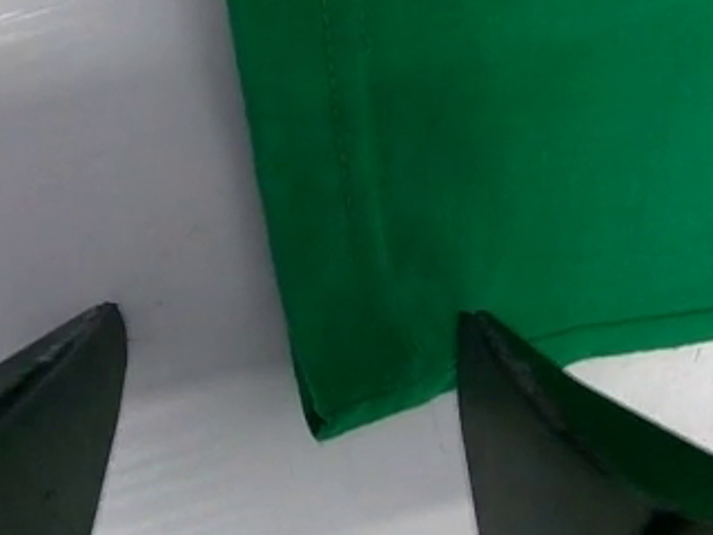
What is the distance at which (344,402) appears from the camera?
0.550 ft

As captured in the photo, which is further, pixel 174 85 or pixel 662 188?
pixel 662 188

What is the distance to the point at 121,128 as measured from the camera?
134 mm

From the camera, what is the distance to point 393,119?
0.476 ft

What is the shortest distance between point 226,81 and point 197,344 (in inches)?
1.91

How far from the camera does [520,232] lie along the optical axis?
0.162 meters

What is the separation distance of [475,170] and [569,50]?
0.026 meters

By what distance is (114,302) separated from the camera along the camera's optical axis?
0.148 m

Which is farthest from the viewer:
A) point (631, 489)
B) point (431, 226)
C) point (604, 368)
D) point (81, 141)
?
point (604, 368)

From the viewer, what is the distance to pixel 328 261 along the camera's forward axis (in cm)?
15.4

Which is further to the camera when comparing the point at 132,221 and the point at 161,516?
the point at 161,516

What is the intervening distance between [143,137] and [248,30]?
0.077 feet

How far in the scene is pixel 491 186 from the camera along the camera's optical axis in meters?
0.156

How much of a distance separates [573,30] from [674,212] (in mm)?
44

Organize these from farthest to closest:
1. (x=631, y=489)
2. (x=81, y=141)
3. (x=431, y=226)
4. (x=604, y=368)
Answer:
(x=604, y=368) → (x=431, y=226) → (x=81, y=141) → (x=631, y=489)

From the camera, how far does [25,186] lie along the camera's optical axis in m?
0.134

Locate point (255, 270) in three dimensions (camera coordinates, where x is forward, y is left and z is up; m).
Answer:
(0.152, 0.018, 0.000)

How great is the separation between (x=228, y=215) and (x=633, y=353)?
90 millimetres

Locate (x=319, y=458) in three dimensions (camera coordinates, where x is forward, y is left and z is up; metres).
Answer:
(0.176, 0.007, -0.038)

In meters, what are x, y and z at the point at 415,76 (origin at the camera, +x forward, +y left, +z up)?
(0.143, -0.010, 0.031)

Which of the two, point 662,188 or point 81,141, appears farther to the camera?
point 662,188

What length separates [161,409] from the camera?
161 millimetres
